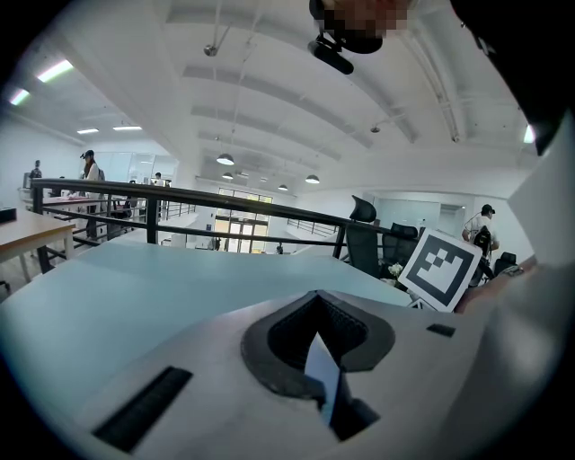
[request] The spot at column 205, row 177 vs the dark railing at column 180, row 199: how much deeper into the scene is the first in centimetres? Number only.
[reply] 563
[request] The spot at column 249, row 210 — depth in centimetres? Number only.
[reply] 83
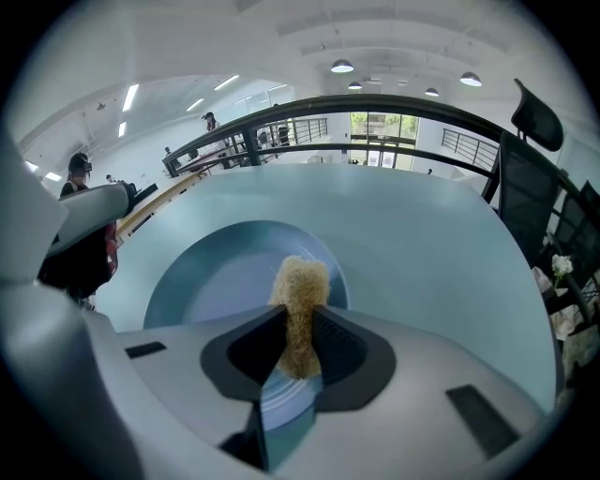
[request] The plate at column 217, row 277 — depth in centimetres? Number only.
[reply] 19
